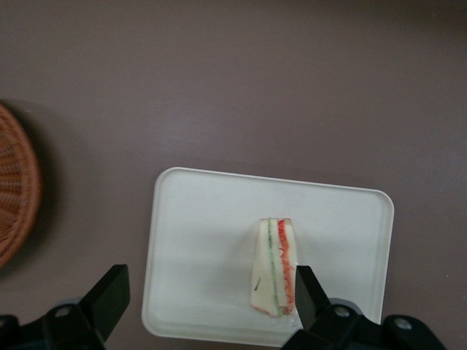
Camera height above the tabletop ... 44.6cm.
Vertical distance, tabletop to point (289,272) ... 6.0cm.
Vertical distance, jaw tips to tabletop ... 28.3cm.
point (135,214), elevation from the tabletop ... 0.0cm.
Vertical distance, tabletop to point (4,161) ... 1.7cm.
